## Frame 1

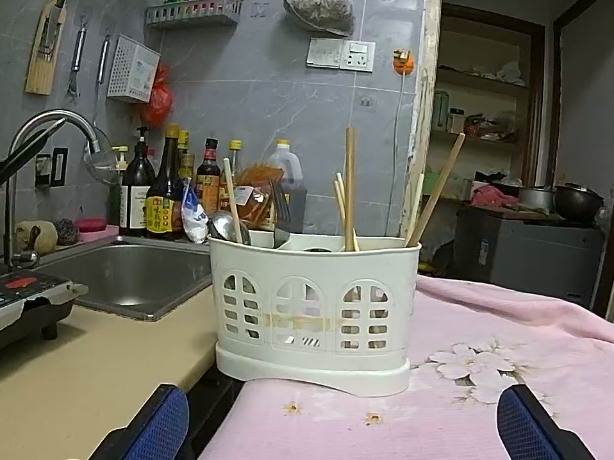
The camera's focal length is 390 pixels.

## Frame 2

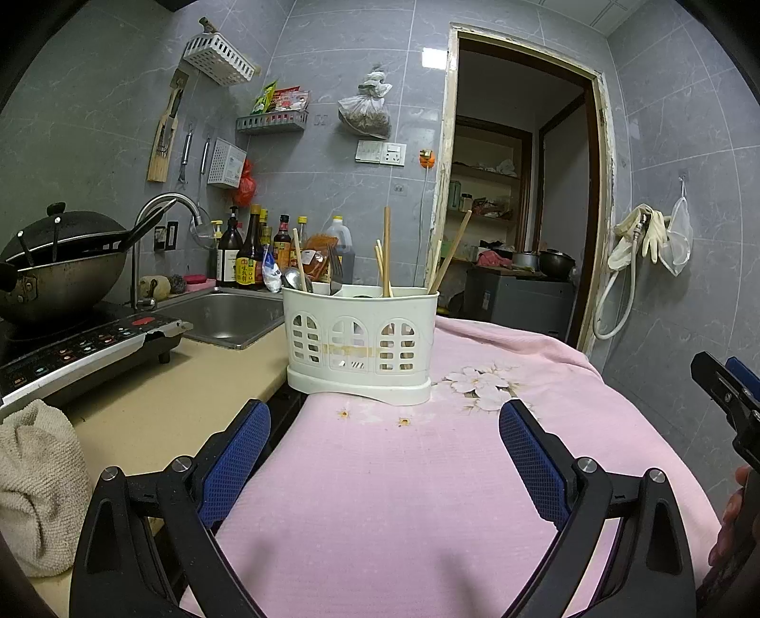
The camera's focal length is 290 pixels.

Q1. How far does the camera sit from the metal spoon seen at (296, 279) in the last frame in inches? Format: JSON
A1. {"value_in": 13.1}

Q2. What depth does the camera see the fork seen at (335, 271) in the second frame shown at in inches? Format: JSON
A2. {"value_in": 14.3}

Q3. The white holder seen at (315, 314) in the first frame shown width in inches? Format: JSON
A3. {"value_in": 6.9}

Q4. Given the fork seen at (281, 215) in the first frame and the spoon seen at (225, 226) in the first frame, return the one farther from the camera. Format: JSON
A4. {"value": "fork"}

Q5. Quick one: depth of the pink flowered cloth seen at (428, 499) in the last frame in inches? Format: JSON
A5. {"value_in": 7.3}

